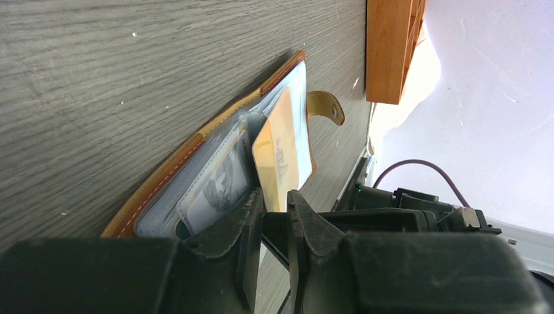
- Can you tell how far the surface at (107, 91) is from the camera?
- ~3.2 inches.
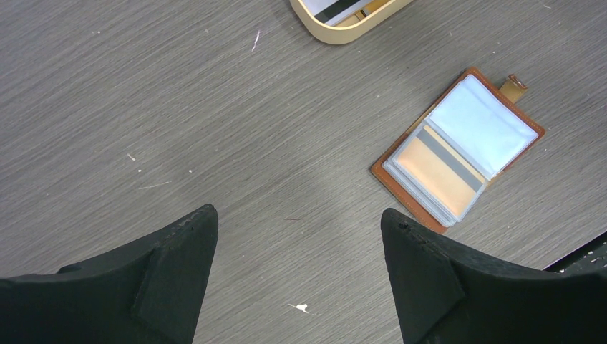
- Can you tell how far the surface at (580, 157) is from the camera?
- ~13.0 inches.
